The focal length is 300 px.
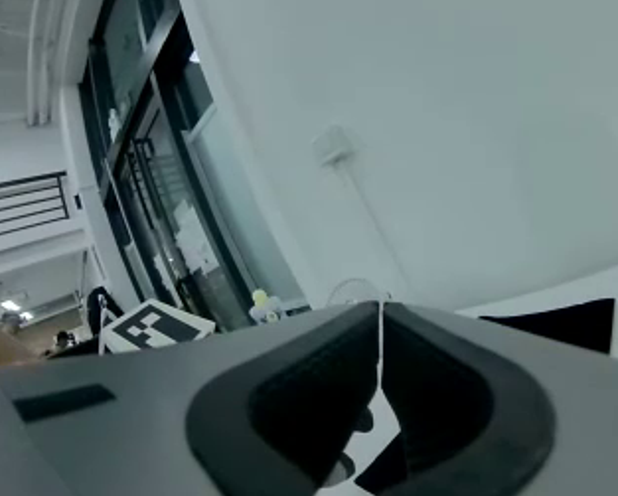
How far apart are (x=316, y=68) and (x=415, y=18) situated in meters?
0.307

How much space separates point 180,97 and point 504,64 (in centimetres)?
216.7

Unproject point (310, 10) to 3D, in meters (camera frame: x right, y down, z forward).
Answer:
(-0.027, -0.629, 0.651)

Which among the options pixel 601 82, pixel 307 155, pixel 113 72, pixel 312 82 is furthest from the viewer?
pixel 113 72

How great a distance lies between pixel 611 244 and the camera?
413 millimetres

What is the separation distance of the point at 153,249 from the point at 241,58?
111.89 inches

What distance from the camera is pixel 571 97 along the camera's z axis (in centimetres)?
35.9

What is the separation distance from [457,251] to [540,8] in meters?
0.563

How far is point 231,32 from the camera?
88.2cm

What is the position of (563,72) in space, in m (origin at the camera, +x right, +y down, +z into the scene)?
(0.459, -0.300, 0.348)

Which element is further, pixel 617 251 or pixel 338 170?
pixel 338 170

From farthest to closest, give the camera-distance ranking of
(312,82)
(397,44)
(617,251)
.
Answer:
(312,82) > (397,44) > (617,251)

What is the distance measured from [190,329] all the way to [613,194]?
68.4cm

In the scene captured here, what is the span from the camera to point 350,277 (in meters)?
0.915

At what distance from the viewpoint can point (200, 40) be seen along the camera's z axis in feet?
3.237

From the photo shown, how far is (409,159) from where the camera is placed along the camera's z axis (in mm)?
639

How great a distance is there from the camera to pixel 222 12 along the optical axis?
88.7 cm

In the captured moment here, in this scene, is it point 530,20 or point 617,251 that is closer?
point 530,20

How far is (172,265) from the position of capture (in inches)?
105.86

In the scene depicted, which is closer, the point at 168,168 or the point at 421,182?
the point at 421,182

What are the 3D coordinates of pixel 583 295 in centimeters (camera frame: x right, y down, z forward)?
(42.2, 10.7, 36.4)

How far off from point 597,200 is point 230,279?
1905 millimetres

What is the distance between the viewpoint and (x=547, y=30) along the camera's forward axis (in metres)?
0.331
